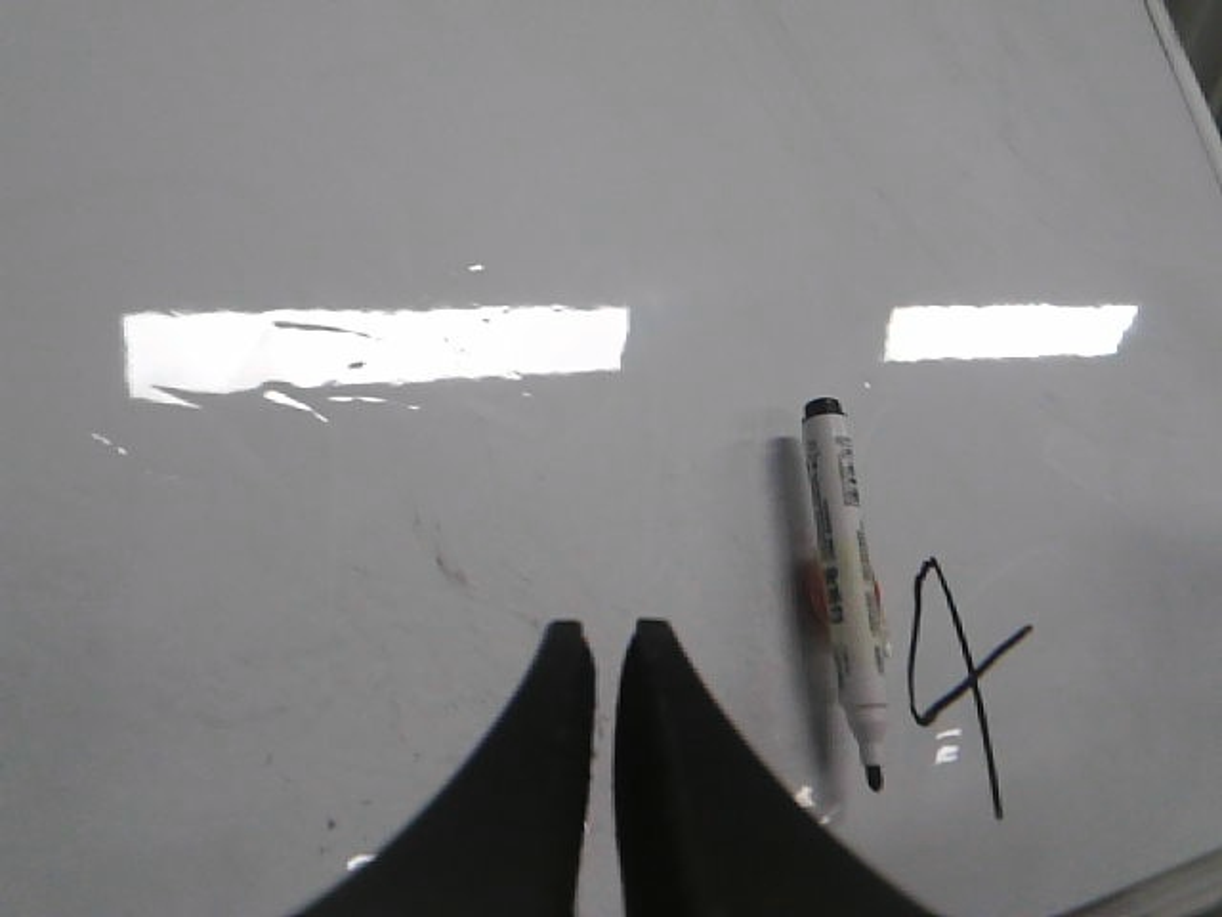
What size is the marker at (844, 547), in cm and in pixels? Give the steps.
Actual size ≈ 12.8 cm
Edge pixels: (822, 398), (881, 787)
Apparent size = √((881 − 822)² + (787 − 398)²) = 393 px
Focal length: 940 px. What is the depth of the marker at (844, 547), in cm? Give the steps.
Depth = focal length × actual size / apparent size = 940 × 12.8 / 393 = 30.6 cm
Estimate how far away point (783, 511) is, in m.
0.323
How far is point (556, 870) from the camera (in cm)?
6.5
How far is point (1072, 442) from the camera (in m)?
0.408
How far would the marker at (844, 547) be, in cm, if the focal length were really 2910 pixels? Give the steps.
Depth = focal length × actual size / apparent size = 2910 × 12.8 / 393 = 94.8 cm
